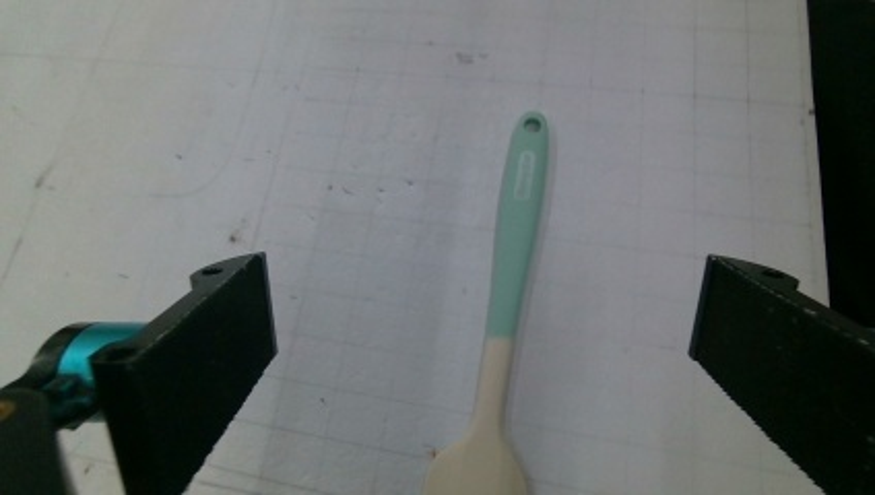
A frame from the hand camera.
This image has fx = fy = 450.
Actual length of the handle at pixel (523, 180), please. 10.7 cm
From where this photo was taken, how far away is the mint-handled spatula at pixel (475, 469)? 17.6 cm
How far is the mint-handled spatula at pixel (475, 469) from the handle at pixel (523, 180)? 12.5 cm
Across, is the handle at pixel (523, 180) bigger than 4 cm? no
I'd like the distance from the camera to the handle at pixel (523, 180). 20.6 cm
